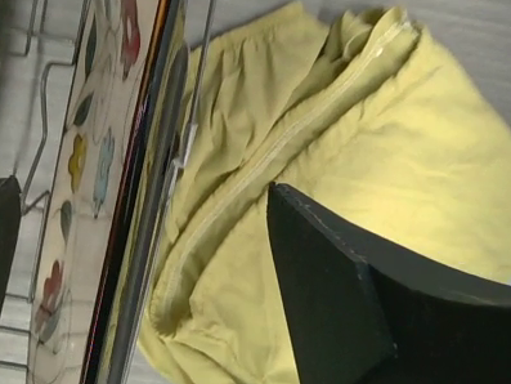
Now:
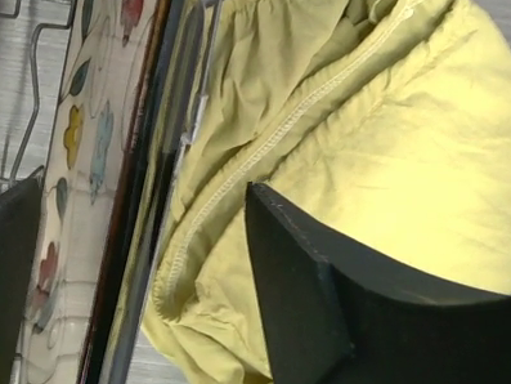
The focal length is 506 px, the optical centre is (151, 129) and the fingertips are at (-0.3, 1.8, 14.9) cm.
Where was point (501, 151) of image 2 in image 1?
[467, 176]
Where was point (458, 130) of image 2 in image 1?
[428, 157]
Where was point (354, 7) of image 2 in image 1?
[330, 46]
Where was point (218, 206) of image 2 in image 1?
[210, 229]
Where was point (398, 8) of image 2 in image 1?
[369, 47]
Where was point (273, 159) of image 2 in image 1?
[260, 184]
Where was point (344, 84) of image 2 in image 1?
[323, 115]
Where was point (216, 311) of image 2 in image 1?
[209, 327]
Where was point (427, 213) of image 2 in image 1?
[403, 234]
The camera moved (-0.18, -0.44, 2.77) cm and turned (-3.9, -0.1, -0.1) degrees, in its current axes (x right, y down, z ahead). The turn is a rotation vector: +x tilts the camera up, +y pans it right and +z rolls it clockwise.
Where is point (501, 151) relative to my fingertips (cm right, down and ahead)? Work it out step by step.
Match in image 1: (467, 176)
Lens distortion: small
With the camera's turn undone = (467, 176) rotated by (3.9, 0.1, 0.1) degrees = (467, 142)
Parallax in x = 467 - 501 = -34 px
Pixels from centre = 467 - 151 = 316 px
Depth = (focal length * move right - pixels from centre * move ahead) / parallax = (506 * (-0.18) - 316 * 2.77) / (-34) = (-91.08 - 875.32) / (-34) = -966.4 / (-34) = 28.4 cm
Right of the camera ~ 19.9 cm
Down from the camera ~ 1.2 cm
Offset = (right, down, depth) - fingertips = (19.9, 1.2, 28.4) - (-0.3, 1.8, 14.9) = (20.2, -0.6, 13.5) cm
Would the fingertips close on that exact spot? no
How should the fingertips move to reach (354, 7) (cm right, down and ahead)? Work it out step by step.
Match in image 1: (330, 46)
Lens distortion: small, but the parallax is too slight for a reliable depth
Depth by eye ~ 29.0 cm
Right of the camera = (x - centre x) * depth / focal length = (354 - 151) * 29.0 / 506 = 11.6 cm
Down from the camera = (y - centre y) * depth / focal length = (7 - 129) * 29.0 / 506 = -7.0 cm
Offset = (right, down, depth) - fingertips = (11.6, -7.0, 29.0) - (-0.3, 1.8, 14.9) = (11.9, -8.8, 14.1) cm
Would the fingertips close on that exact spot? no
